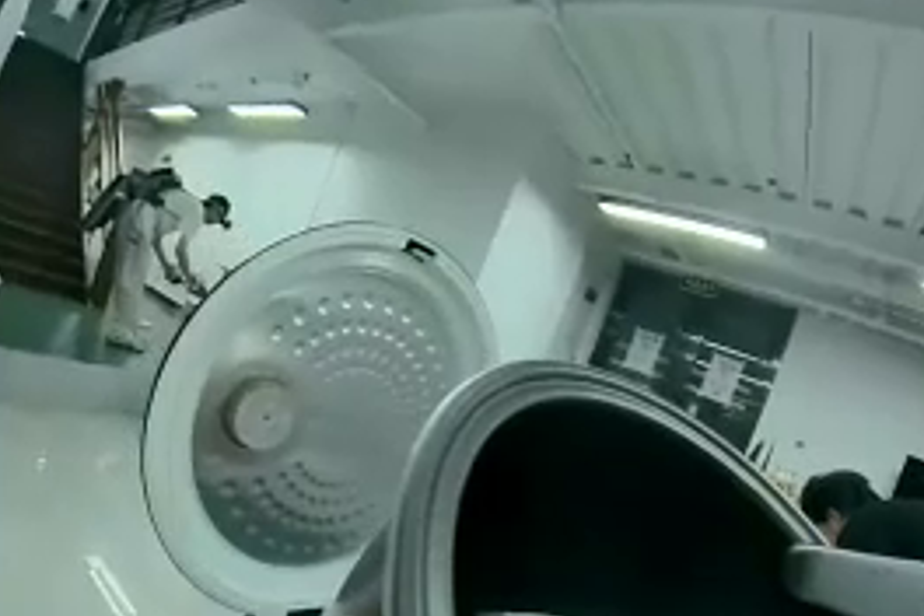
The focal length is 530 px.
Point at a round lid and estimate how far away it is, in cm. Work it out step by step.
Location: (288, 407)
Edge pixels: (187, 571), (408, 235)
Span in the image = √((408 − 187)² + (571 − 235)²) = 402 px
Actual span ≈ 24.2 cm
Distance = focal length × actual span ÷ span in the image = 530 × 24.2 ÷ 402 = 31.9 cm
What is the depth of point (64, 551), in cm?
158.6
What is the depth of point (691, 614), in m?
0.172
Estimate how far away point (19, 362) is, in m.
2.509
